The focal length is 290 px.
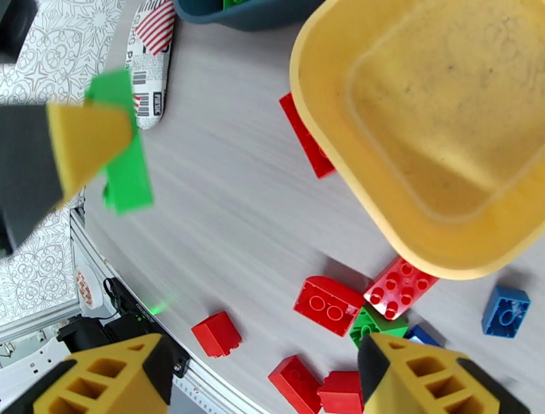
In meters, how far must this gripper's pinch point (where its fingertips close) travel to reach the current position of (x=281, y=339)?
0.19

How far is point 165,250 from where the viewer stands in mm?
331

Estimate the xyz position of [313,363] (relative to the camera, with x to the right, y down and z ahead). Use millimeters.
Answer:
(42, 149, 249)

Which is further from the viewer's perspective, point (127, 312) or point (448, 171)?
point (127, 312)

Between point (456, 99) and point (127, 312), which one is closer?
point (456, 99)

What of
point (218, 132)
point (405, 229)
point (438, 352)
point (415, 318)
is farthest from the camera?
point (218, 132)

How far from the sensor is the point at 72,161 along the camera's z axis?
0.08 meters

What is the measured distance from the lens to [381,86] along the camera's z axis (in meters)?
0.17

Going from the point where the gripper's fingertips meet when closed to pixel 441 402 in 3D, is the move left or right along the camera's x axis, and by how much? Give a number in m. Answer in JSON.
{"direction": "right", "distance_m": 0.038}

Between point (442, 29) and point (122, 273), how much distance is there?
506 millimetres

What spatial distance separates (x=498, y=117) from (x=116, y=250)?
501 millimetres

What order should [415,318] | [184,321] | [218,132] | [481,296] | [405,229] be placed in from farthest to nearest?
[184,321] > [218,132] > [415,318] > [481,296] > [405,229]

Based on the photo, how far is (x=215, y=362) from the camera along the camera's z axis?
328mm

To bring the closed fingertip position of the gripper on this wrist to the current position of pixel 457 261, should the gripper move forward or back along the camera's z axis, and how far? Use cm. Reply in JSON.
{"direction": "forward", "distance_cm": 3.1}

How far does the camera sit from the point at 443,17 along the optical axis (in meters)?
0.13

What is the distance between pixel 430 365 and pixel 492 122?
158mm

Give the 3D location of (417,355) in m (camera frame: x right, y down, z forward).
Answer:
(0.044, 0.043, 0.068)

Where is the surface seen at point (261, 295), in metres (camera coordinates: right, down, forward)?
(-0.008, 0.081, 0.265)

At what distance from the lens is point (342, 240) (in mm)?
213

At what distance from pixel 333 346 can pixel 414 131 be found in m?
0.19

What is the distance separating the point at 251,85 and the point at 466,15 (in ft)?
0.62

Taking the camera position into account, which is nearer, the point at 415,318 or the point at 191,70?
the point at 415,318

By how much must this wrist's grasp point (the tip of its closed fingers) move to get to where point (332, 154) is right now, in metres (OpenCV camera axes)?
(0.029, -0.077, 0.049)

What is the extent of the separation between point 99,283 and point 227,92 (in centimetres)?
45.3

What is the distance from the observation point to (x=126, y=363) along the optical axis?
6.6cm

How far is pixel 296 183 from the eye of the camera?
8.85 inches

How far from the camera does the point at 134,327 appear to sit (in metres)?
0.37
